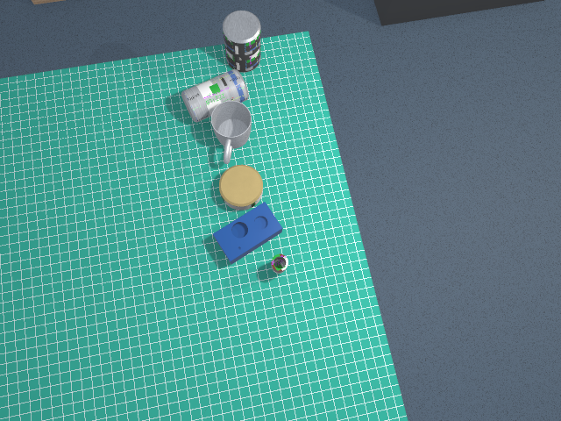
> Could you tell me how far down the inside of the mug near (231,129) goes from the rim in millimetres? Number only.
66
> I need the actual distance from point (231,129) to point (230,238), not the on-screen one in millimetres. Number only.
237
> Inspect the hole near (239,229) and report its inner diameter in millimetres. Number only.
31
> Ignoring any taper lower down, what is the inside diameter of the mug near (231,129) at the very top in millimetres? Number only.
74
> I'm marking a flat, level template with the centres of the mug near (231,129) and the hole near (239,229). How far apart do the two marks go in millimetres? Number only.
212
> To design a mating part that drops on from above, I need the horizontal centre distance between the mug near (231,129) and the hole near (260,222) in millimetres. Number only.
205
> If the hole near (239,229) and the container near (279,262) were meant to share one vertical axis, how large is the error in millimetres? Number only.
97
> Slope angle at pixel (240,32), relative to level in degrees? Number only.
0
